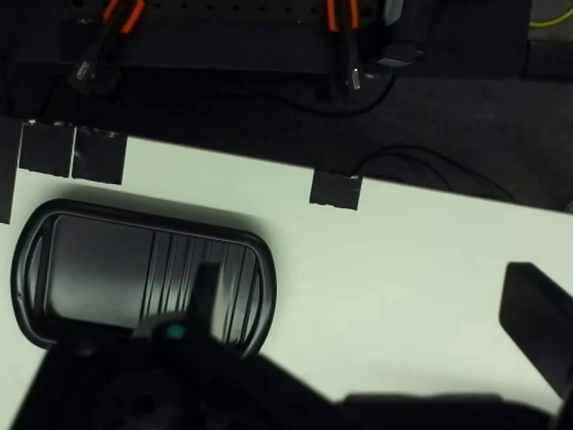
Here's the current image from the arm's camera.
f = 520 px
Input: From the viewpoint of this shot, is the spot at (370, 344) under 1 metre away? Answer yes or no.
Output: Yes
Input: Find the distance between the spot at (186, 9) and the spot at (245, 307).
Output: 0.301 metres
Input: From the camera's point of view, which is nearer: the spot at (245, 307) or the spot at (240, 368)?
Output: The spot at (240, 368)
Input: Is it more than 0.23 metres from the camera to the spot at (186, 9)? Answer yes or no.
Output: Yes
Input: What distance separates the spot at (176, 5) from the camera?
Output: 0.500 metres
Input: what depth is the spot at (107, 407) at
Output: 0.104 metres
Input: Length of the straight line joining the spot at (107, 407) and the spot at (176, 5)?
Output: 0.470 metres
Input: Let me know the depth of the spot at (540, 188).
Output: 1.358 metres
